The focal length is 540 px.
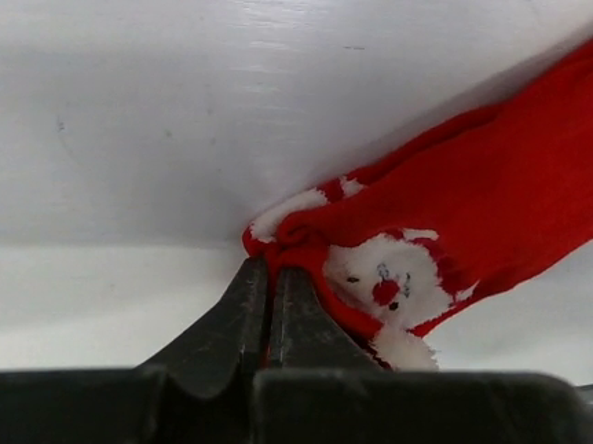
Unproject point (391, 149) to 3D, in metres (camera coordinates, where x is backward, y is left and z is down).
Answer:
(-0.141, -0.025, -0.019)

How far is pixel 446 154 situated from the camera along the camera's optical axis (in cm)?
13.8

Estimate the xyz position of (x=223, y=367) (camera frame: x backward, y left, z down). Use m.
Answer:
(-0.077, 0.010, 0.021)

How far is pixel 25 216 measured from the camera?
12.7 cm

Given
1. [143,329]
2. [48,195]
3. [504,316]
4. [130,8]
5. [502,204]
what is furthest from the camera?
[504,316]

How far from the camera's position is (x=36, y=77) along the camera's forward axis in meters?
0.102

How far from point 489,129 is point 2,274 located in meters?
0.130

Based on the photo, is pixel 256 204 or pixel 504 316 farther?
pixel 504 316

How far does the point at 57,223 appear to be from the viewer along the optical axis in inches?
5.14

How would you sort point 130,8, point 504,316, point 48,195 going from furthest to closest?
point 504,316 > point 48,195 > point 130,8

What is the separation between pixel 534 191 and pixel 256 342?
0.314 feet

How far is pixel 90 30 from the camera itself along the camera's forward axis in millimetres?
98

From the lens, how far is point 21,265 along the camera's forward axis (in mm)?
138

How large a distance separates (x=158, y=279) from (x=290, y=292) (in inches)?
2.24

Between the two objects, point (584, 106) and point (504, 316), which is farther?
point (504, 316)

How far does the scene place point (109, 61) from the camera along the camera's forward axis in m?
0.103

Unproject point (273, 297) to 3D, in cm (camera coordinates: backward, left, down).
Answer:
(-11.9, 0.5, 1.7)

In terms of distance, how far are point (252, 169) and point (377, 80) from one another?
3.7cm

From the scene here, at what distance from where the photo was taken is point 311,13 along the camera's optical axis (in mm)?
107

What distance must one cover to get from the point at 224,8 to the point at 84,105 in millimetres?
35

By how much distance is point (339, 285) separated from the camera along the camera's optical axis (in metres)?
0.150
